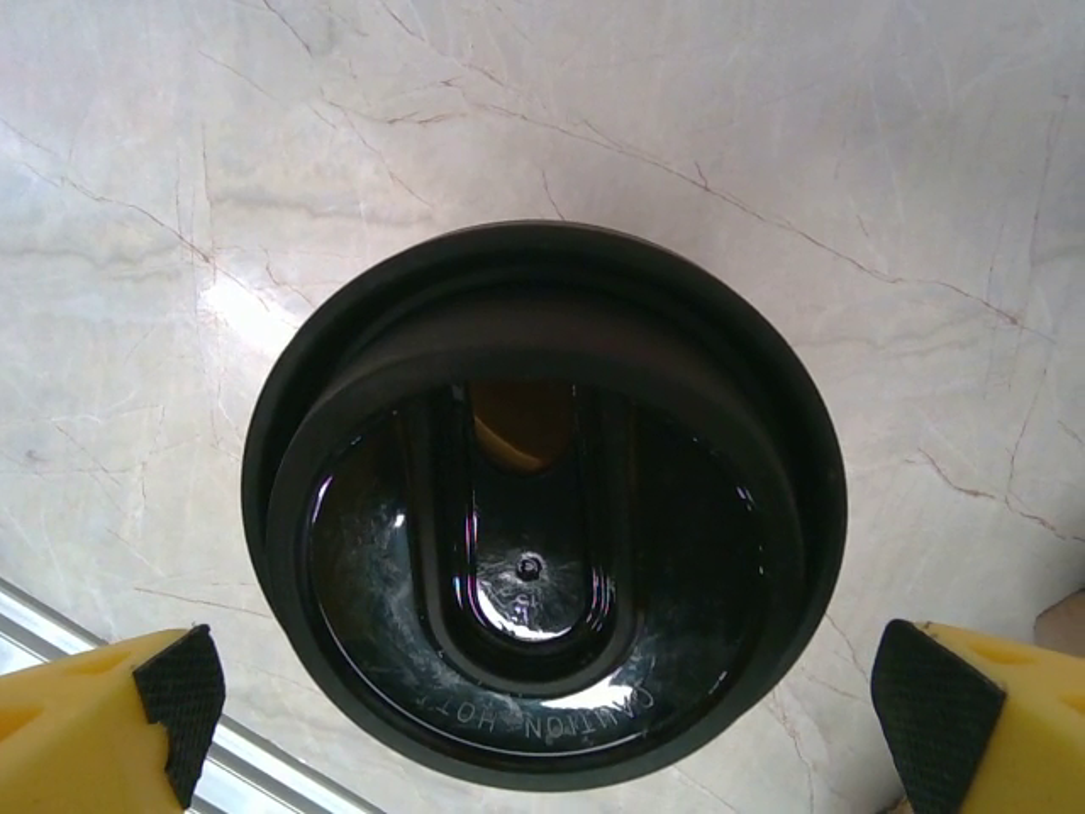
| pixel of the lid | column 509, row 373 |
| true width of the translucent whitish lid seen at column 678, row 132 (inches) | No translucent whitish lid in this image. |
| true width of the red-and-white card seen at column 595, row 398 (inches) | Not in frame. |
